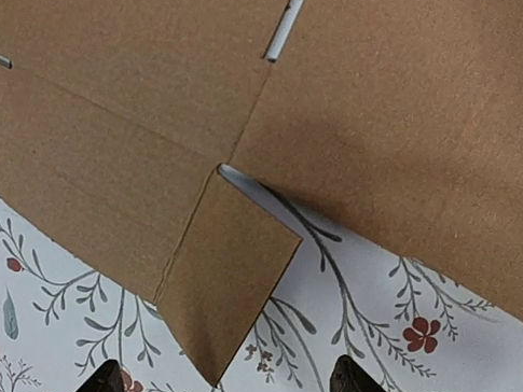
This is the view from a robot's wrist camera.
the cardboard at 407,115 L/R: Right
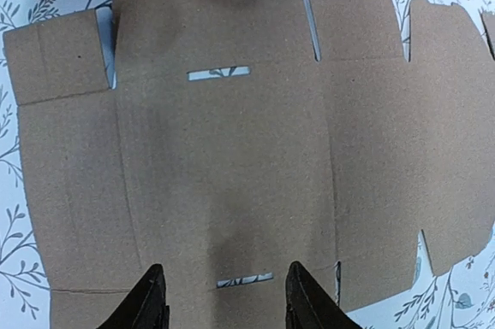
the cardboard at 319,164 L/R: Right
